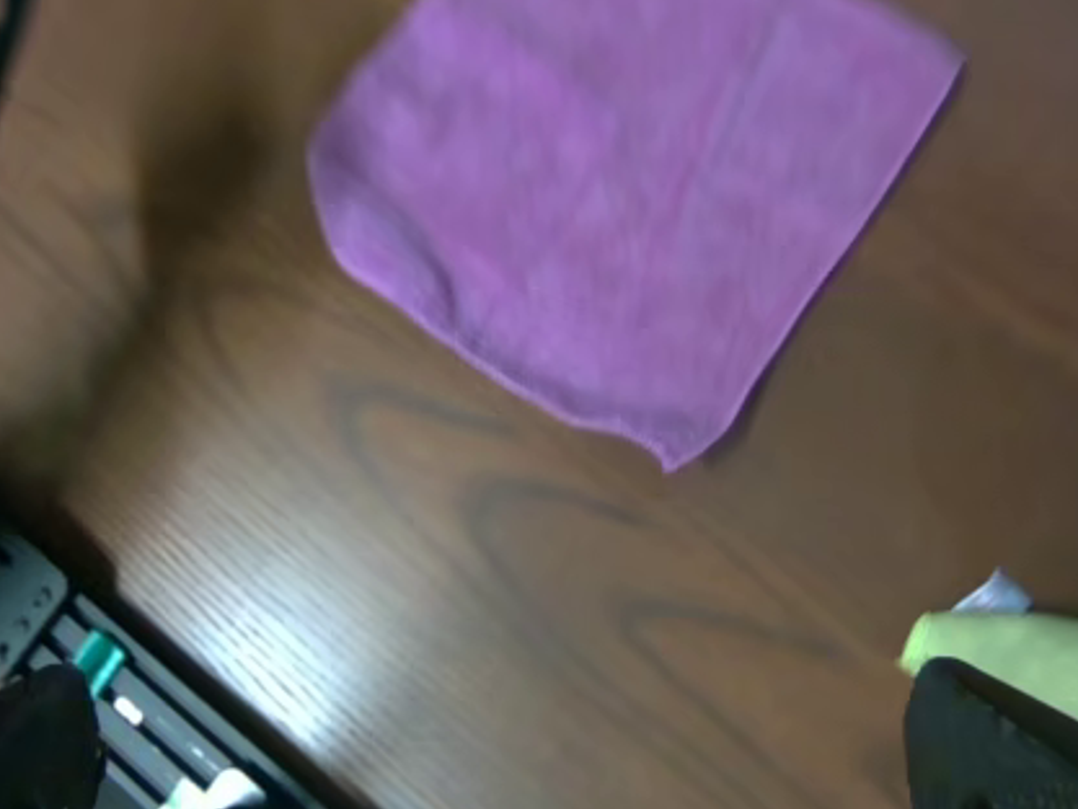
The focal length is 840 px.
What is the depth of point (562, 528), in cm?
44.1
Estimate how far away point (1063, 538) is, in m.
0.41
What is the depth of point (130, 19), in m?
0.56
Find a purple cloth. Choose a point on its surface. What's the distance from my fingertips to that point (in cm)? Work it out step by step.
Where the fingertips would meet: pixel (486, 725), depth ≈ 9.5 cm
Purple cloth: pixel (613, 140), depth ≈ 48.2 cm
Ahead = object depth − fingertip depth = 48.2 − 9.5 = 38.7 cm
Right of the fingertips ≈ 7.2 cm
Down from the fingertips ≈ -19.4 cm
Distance = √(ahead² + right² + down²) = √(38.7² + 7.2² + (-19.4)²) = 43.9 cm
